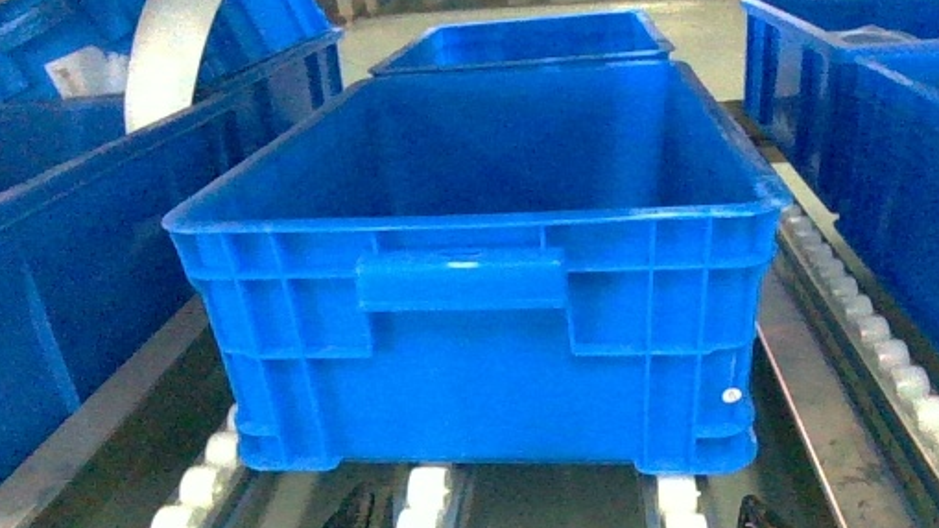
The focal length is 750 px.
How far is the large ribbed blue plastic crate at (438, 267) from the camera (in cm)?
38.9
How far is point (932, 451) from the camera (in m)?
0.46
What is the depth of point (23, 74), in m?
0.82
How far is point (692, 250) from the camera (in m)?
0.36
